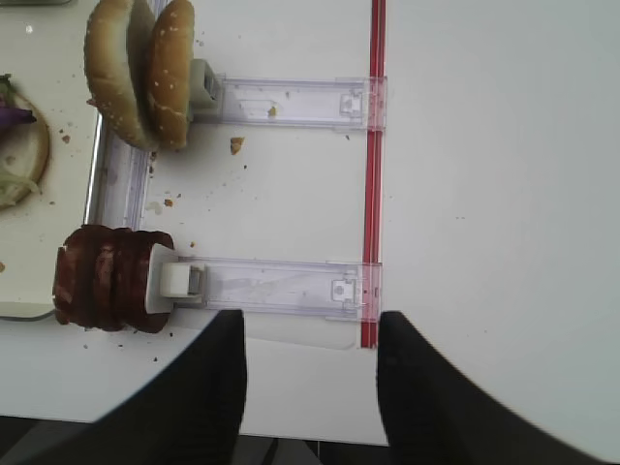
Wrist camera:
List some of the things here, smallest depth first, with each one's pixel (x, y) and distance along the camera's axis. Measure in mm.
- bread bun half: [118, 34]; 250 mm
- bread bun half: [170, 50]; 256 mm
- white plastic pusher block: [177, 280]; 273 mm
- red strip: [369, 331]; 305 mm
- purple onion piece: [9, 116]; 306 mm
- clear plastic dispenser rail: [349, 292]; 310 mm
- bread bun half: [24, 148]; 321 mm
- brown crumb: [236, 143]; 334 mm
- clear plastic dispenser rail: [342, 104]; 336 mm
- beige tray: [41, 47]; 354 mm

